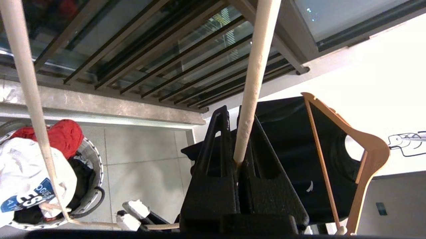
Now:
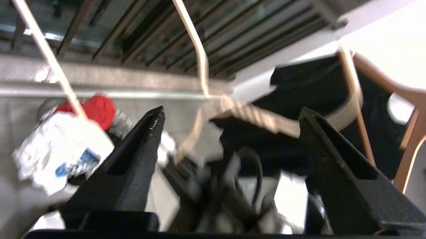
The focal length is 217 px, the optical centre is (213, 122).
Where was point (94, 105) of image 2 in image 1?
[61, 129]
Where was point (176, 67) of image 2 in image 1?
[151, 97]
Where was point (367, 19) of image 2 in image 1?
[325, 68]
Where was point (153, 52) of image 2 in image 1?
[129, 81]
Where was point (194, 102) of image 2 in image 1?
[166, 132]
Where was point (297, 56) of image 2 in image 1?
[264, 94]
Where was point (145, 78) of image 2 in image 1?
[118, 106]
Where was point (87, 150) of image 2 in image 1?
[45, 180]
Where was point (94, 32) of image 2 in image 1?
[69, 57]
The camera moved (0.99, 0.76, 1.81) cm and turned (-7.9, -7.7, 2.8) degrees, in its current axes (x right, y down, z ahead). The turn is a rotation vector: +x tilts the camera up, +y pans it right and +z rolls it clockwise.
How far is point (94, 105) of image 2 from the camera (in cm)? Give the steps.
In image 1: (61, 129)
Lens distortion: small
Without the rotation = (61, 129) rotated by (7.9, 7.7, -2.8) degrees = (100, 106)
Parallax in x = 100 - 94 = 6 px, too small to triangulate
Estimated depth ~ 87.2 cm
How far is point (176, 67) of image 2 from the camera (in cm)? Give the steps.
In image 1: (151, 97)
Lens distortion: small
Without the rotation = (151, 97) rotated by (7.9, 7.7, -2.8) degrees = (179, 70)
Parallax in x = 179 - 176 = 3 px, too small to triangulate
Estimated depth ~ 127.5 cm
